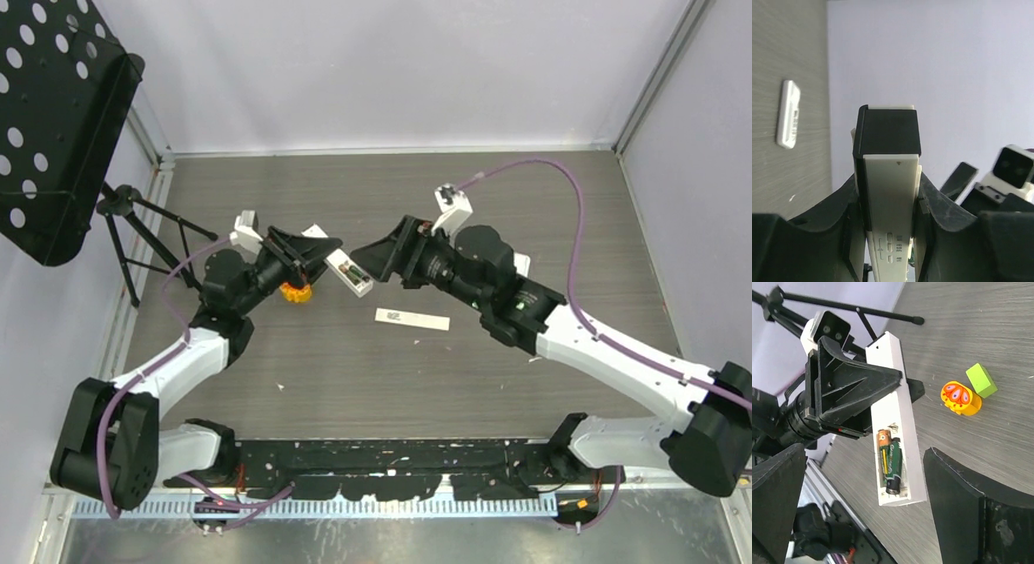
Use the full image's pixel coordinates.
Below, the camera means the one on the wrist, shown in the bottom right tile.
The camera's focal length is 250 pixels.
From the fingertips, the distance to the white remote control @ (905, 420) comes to 6.0 cm.
